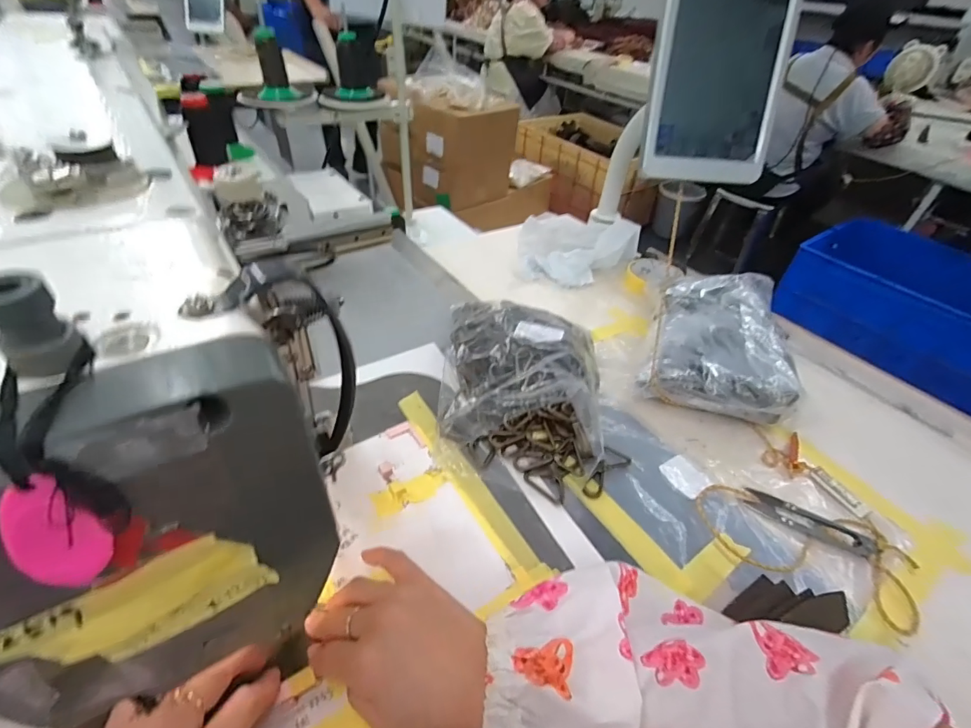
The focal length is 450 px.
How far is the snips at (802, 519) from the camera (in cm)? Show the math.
Edge pixels: (751, 499), (877, 552)
Real span ≈ 12.0 cm
Span in pixels = √((877 − 751)² + (552 − 499)²) = 137 px
Depth = focal length × real span ÷ span in pixels = 450 × 12.0 ÷ 137 = 39.4 cm
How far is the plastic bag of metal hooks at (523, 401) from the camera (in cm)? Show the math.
Edge pixels: (548, 311), (548, 499)
Real span ≈ 19.5 cm
Span in pixels = 499 − 311 = 188 px
Depth = focal length × real span ÷ span in pixels = 450 × 19.5 ÷ 188 = 46.7 cm
